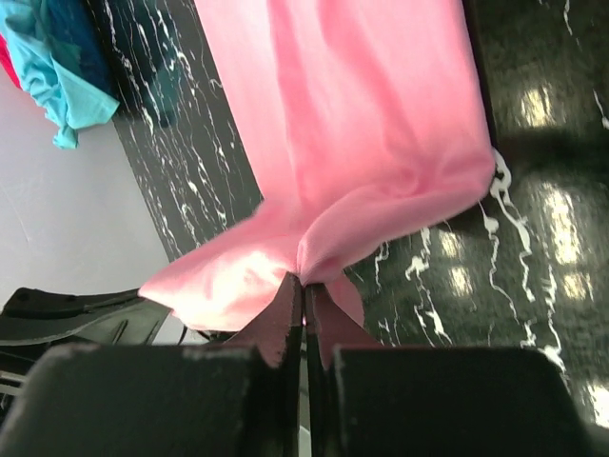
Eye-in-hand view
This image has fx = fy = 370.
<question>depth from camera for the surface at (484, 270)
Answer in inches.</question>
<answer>The depth is 7.5 inches.</answer>
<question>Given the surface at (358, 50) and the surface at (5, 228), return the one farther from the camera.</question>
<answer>The more distant is the surface at (5, 228).</answer>
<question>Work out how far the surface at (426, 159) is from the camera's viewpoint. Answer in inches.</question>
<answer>7.1 inches, roughly.</answer>
